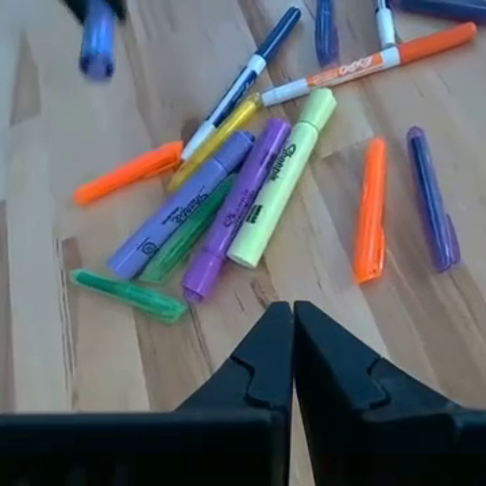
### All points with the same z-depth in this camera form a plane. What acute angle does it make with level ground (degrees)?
28 deg

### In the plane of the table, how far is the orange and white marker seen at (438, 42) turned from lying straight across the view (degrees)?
8 deg

